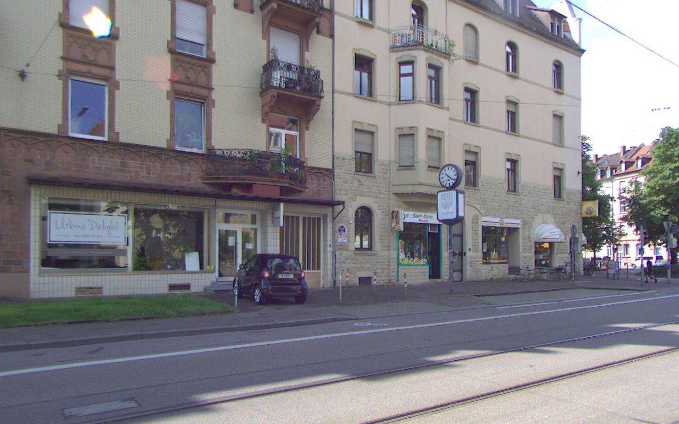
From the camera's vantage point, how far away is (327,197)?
2026cm

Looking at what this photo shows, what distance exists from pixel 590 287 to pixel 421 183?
995 cm

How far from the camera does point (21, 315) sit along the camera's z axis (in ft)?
31.6

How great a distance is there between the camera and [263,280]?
14.4 metres

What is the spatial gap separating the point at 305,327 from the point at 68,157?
1029 cm

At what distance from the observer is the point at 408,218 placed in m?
23.7

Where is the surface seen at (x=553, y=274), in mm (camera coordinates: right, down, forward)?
(13760, 3879, 30931)

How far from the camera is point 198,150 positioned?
17838mm

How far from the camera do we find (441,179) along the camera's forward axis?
781 inches

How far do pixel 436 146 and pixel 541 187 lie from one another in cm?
1095

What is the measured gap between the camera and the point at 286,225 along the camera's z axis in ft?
66.3

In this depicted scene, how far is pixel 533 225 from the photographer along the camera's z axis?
3041 centimetres

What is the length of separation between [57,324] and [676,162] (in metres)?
50.4

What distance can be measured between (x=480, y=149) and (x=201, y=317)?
20.9 metres

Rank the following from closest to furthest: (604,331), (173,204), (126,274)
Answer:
1. (604,331)
2. (126,274)
3. (173,204)

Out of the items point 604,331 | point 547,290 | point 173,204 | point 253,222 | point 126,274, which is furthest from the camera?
point 547,290

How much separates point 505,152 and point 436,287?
12.5 m

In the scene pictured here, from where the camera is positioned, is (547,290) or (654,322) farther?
(547,290)

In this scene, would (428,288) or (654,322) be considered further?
(428,288)

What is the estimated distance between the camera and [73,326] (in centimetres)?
943

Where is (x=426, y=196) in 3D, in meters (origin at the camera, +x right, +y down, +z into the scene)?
(4.33, -0.75, 23.96)

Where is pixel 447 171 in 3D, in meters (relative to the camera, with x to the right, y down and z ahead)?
(4.40, -1.56, 19.73)

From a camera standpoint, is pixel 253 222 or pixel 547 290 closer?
pixel 253 222
